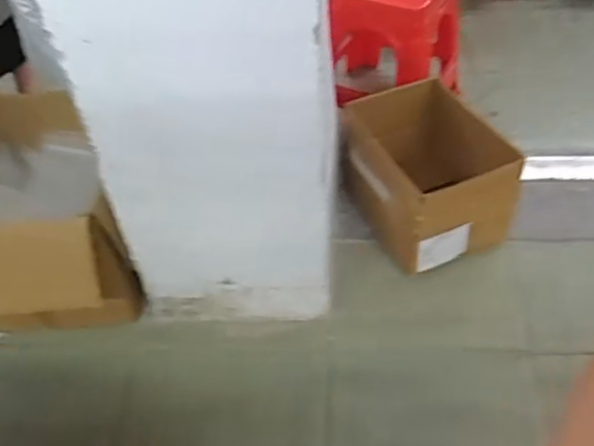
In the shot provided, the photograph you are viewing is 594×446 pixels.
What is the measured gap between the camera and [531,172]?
1.586 m

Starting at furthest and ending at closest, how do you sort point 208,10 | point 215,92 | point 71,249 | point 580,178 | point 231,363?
point 580,178
point 231,363
point 71,249
point 215,92
point 208,10

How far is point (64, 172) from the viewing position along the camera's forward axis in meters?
1.427

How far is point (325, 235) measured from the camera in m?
1.098

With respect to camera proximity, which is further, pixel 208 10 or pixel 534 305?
pixel 534 305

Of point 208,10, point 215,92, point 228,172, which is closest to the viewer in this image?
point 208,10

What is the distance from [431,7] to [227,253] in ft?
2.563

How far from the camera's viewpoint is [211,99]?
852mm

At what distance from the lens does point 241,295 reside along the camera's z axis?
4.066 ft

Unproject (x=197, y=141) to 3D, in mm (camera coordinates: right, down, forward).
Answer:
(-146, -119, 899)

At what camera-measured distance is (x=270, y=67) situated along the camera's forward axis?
2.743 ft

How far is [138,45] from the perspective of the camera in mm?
792

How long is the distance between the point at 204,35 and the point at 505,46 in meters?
1.365

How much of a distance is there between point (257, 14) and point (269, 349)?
70.0 centimetres

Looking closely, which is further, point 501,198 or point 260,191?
point 501,198

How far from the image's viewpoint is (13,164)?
1313mm

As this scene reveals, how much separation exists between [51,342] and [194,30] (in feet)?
2.776

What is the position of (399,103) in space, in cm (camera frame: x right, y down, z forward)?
(23.4, -27.1, 139.2)

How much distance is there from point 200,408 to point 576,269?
840mm

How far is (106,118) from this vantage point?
2.889 ft

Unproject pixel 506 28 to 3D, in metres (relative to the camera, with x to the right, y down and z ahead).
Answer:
(0.658, -0.609, 1.916)

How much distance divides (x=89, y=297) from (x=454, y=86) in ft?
3.369
